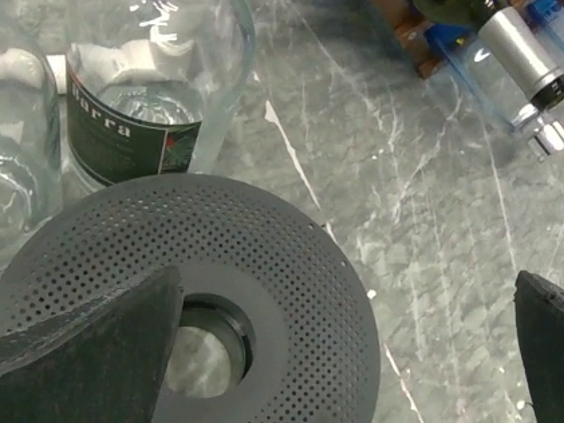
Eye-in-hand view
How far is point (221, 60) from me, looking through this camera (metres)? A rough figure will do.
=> about 0.30 m
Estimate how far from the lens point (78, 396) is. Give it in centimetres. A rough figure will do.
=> about 10 cm
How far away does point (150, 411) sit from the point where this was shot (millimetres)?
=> about 136 mm
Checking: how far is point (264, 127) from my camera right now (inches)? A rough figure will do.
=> about 18 in
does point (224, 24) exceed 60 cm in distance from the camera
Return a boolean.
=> false
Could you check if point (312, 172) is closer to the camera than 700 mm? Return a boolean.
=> true
